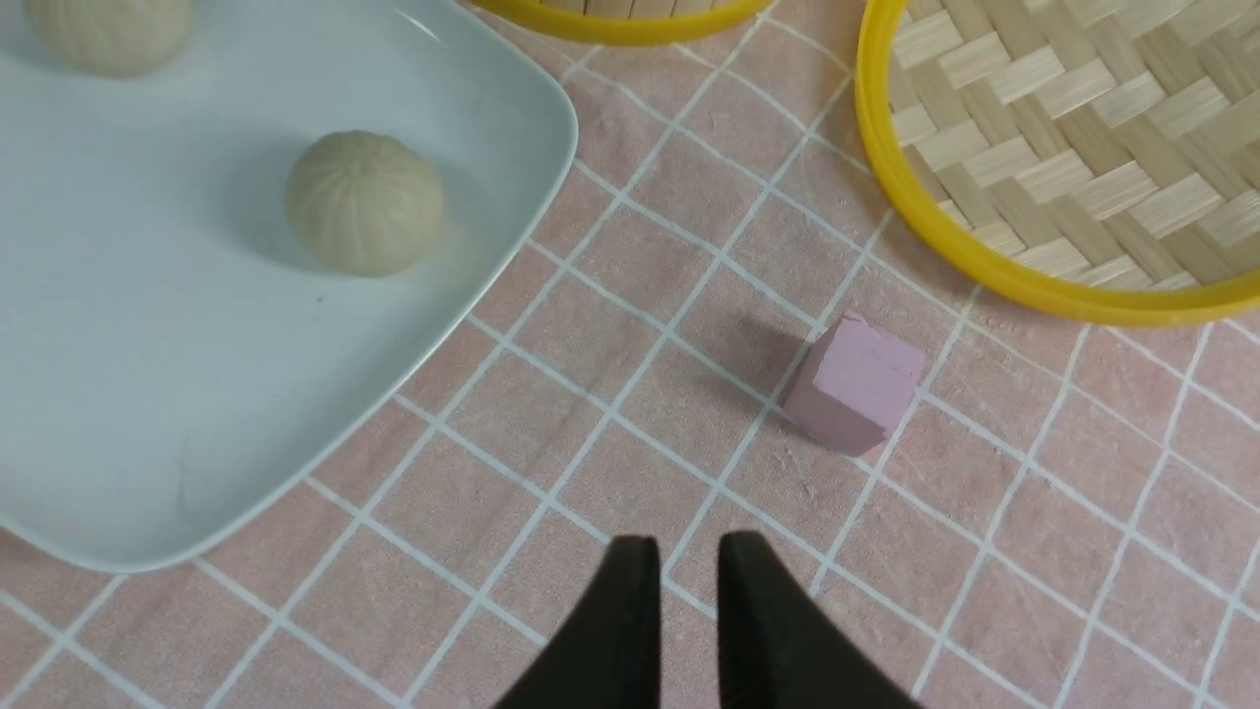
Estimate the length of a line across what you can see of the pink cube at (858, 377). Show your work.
True size: about 4.7 cm
Edge pixels: (822, 443), (884, 334)
Apparent size = sqrt((884 - 822)^2 + (443 - 334)^2) = 125 px
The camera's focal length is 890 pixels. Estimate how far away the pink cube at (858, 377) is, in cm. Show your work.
Distance from the camera = focal length * true size / apparent size = 890 * 4.7 / 125 = 33.5 cm
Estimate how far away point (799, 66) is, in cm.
40.1
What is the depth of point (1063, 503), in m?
0.347
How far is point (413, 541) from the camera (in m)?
0.301
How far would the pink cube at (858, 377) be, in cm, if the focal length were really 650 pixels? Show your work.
Distance from the camera = focal length * true size / apparent size = 650 * 4.7 / 125 = 24.4 cm
